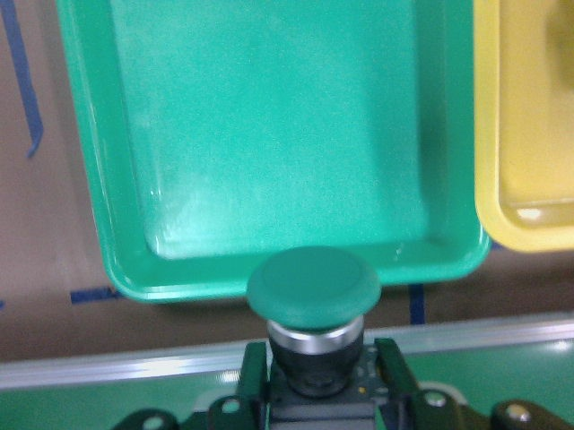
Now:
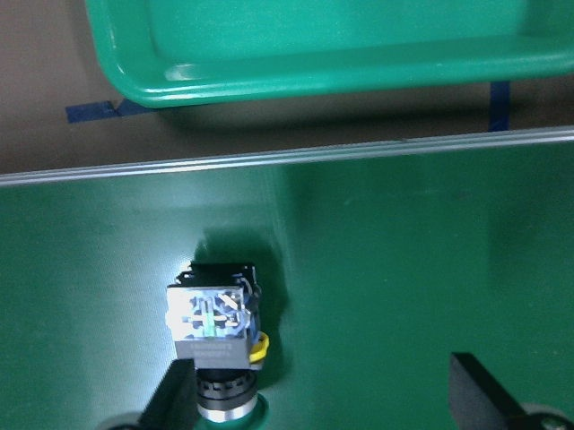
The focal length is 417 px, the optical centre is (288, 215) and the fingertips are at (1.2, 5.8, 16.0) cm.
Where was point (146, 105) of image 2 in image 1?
[144, 302]
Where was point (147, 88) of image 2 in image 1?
[145, 288]
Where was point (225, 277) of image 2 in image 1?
out of view
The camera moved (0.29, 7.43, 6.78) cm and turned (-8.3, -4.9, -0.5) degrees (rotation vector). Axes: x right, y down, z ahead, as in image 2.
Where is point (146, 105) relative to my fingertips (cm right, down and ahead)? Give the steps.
Match in image 1: (144, 302)
Lens distortion: small
Corrected for the turn = (144, 302) rotated by (8.3, 4.9, 0.5) degrees = (185, 238)
Shift in y = 238 − 105 = 133 px
Pixels from centre = 238 − 215 = 23 px
Depth = (focal length × move down − pixels from centre × move ahead) / shift = (417 × 7.43 − 23 × 6.78) / 133 = (3098.31 − 155.94) / 133 = 2942.37 / 133 = 22.1 cm
Right of the camera = (x − centre x) × depth / focal length = (146 − 288) × 22.1 / 417 = -7.5 cm
Down from the camera = (y − centre y) × depth / focal length = (105 − 215) × 22.1 / 417 = -5.8 cm
From the fingertips = (right, down, depth) − fingertips = (-7.5, -5.8, 22.1) − (1.2, 5.8, 16.0) = (-8.7, -11.6, 6.1) cm
Is that point where the fingertips would close? no
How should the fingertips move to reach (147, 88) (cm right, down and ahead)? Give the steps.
Match in image 1: (145, 288)
Lens distortion: small
Corrected for the turn = (145, 288) rotated by (8.3, 4.9, 0.5) degrees = (185, 225)
Shift in y = 225 − 88 = 137 px
Pixels from centre = 225 − 215 = 10 px
Depth = (focal length × move down − pixels from centre × move ahead) / shift = (417 × 7.43 − 10 × 6.78) / 137 = (3098.31 − 67.8) / 137 = 3030.51 / 137 = 22.1 cm
Right of the camera = (x − centre x) × depth / focal length = (147 − 288) × 22.1 / 417 = -7.5 cm
Down from the camera = (y − centre y) × depth / focal length = (88 − 215) × 22.1 / 417 = -6.7 cm
From the fingertips = (right, down, depth) − fingertips = (-7.5, -6.7, 22.1) − (1.2, 5.8, 16.0) = (-8.7, -12.5, 6.1) cm
Is that point where the fingertips would close? no
